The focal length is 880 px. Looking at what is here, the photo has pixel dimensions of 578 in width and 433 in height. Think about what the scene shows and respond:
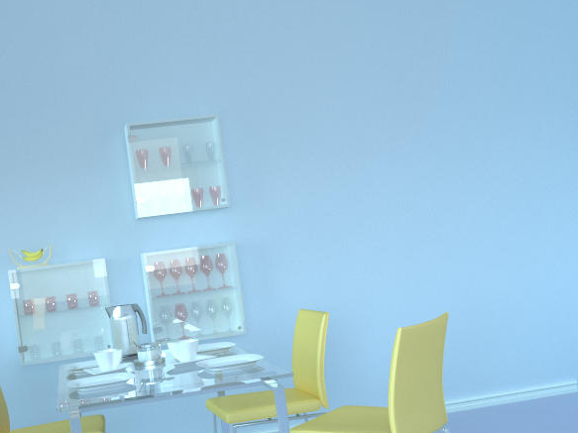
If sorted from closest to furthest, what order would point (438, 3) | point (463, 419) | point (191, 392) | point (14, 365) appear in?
1. point (191, 392)
2. point (14, 365)
3. point (463, 419)
4. point (438, 3)

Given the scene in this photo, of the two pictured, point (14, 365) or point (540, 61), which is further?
point (540, 61)

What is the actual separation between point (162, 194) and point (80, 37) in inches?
34.5

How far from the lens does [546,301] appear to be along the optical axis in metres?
4.80

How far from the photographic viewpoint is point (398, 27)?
4669mm

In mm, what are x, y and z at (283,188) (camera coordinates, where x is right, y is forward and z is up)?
(-33, 4471, 138)

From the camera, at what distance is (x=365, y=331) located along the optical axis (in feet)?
14.9

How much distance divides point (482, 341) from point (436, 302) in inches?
12.8

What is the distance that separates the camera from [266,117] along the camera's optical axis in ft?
14.7

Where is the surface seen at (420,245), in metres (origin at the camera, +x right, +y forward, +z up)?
(0.68, 4.64, -0.15)

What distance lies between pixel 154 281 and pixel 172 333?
260mm

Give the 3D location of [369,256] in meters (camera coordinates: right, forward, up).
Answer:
(0.41, 4.56, -0.21)

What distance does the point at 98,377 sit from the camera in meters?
3.00

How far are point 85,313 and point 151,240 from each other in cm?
50

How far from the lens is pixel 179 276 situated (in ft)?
13.6

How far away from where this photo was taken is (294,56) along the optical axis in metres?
4.52

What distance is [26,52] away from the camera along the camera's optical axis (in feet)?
13.7

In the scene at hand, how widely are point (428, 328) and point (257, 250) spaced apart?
5.83ft

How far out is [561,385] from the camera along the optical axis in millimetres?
4776

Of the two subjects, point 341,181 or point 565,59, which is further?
point 565,59

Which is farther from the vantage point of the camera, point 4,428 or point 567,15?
point 567,15

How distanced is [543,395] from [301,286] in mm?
1439

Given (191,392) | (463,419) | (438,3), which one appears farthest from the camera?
(438,3)
